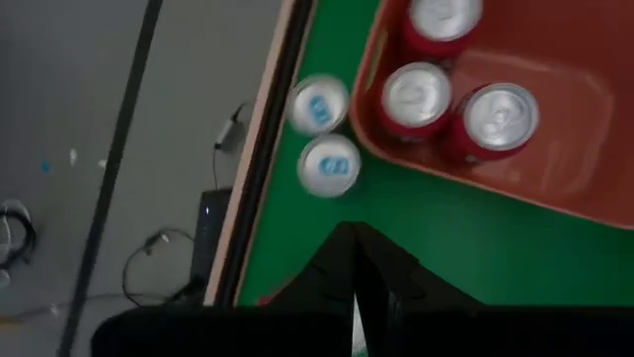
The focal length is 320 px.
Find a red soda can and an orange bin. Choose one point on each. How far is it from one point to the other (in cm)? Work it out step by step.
Red soda can: pixel (414, 100), depth ≈ 26.7 cm
Orange bin: pixel (551, 46), depth ≈ 33.3 cm
Difference across the image ≈ 18.1 cm
Depth difference = 33.3 − 26.7 = 6.6 cm
Total distance = √(difference across the image² + depth difference²) = √(18.1² + 6.6²) = 19.3 cm
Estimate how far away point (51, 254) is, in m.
1.528
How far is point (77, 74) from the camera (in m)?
1.526
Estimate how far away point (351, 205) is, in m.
0.399
